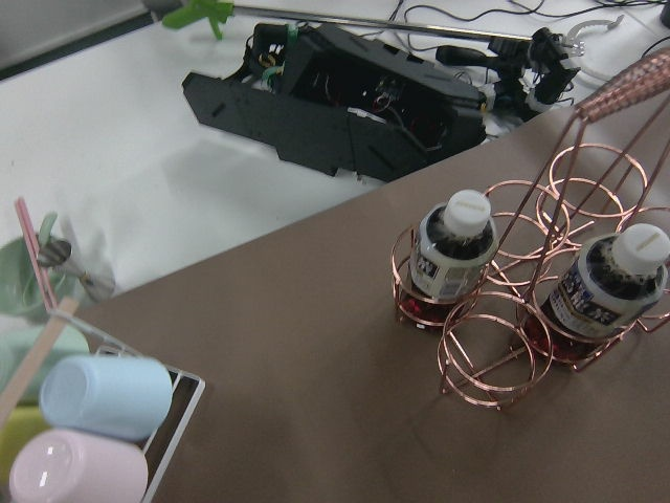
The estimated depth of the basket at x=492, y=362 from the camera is 501 millimetres.
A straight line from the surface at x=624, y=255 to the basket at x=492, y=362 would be 195 millimetres long.
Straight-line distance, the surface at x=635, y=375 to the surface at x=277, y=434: 364 millimetres.
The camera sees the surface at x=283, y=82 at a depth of 688 millimetres.
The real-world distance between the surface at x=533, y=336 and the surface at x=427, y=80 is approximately 366 millimetres.
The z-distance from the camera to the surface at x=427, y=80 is 652 millimetres.
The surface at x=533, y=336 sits 477 millimetres from the camera.
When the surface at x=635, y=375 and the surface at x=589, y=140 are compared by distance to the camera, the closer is the surface at x=635, y=375.
